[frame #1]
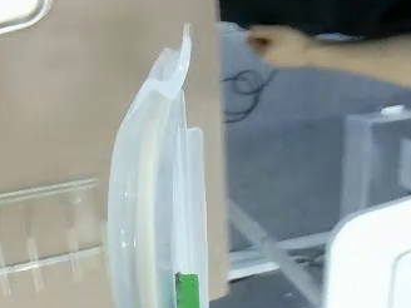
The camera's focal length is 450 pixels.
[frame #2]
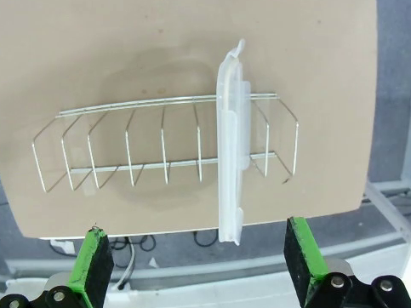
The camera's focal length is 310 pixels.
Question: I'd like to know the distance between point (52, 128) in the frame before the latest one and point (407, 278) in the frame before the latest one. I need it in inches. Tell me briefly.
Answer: Straight line: 26.0 inches.

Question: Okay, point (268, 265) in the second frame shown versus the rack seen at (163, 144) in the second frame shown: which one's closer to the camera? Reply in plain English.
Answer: The rack seen at (163, 144) in the second frame shown, by the look of it.

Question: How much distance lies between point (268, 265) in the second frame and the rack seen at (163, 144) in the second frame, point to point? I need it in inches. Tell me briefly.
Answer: roughly 57.1 inches

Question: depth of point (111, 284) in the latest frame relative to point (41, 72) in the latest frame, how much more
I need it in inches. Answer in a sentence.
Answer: It's 47.7 inches farther away.

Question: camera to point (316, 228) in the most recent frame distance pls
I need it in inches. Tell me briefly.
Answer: Looks like 63.0 inches.

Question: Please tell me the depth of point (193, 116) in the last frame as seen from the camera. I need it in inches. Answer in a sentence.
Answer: The camera is 16.3 inches from point (193, 116) in the last frame.

